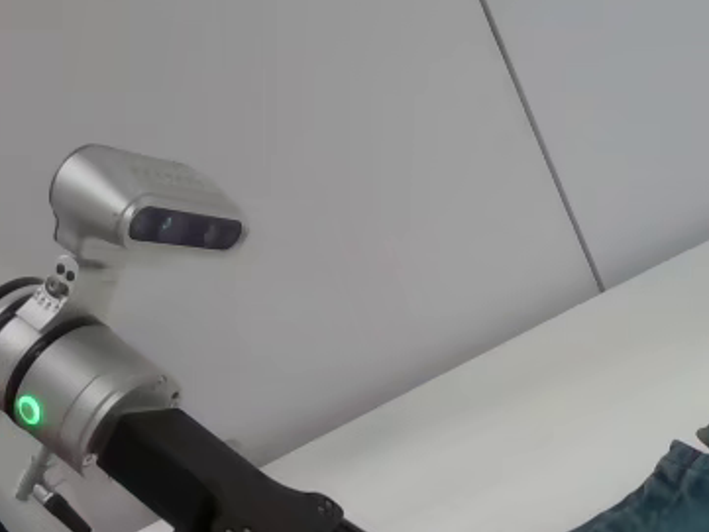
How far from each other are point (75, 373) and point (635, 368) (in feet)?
1.069

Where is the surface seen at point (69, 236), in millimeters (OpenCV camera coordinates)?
(-117, -12, 505)

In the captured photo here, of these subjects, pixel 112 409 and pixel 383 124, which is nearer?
pixel 112 409

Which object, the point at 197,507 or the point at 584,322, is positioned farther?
the point at 584,322

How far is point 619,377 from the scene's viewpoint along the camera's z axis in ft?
2.186

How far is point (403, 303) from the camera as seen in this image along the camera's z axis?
32.24 inches

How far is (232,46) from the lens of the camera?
2.511 ft

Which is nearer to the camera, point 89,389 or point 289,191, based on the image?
point 89,389

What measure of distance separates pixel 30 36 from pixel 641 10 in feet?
1.293

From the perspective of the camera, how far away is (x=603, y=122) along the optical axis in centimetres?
81.6

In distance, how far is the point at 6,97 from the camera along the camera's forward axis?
0.749m

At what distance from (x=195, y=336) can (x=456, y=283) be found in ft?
0.593

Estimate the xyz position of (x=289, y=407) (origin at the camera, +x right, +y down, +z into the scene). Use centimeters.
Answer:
(-4.5, 9.7, 82.1)

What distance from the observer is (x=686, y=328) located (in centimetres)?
69.0

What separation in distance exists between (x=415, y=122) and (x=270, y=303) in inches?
6.11

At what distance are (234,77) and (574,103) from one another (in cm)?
22.9

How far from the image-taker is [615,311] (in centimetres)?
77.5

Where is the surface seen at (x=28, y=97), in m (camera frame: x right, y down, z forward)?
(-0.197, -0.102, 0.751)

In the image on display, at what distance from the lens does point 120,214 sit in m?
0.487

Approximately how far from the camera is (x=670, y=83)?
0.819m

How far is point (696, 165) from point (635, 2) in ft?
0.403
